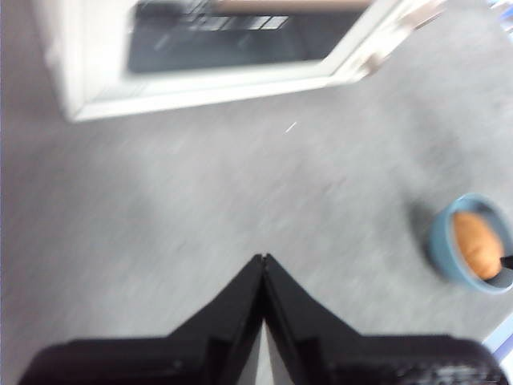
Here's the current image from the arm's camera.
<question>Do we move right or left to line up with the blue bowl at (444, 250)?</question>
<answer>From the hand's current position, the blue bowl at (444, 250) is to the right.</answer>
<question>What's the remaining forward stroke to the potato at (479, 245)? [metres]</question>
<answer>The fingertips would draw level with the potato at (479, 245) after a forward move of 0.288 metres.</answer>
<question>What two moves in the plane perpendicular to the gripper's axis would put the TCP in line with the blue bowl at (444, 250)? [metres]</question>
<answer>The sideways and vertical offset from the gripper's axis to the blue bowl at (444, 250) is 0.216 metres to the right and 0.147 metres down.</answer>
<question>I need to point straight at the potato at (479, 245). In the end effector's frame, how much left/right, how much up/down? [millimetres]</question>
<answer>The sideways and vertical offset from the gripper's axis to the potato at (479, 245) is 262 millimetres to the right and 143 millimetres down.</answer>
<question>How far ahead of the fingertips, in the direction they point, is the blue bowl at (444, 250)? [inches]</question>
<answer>In the gripper's forward direction, the gap from the tips to the blue bowl at (444, 250) measures 11.1 inches.</answer>
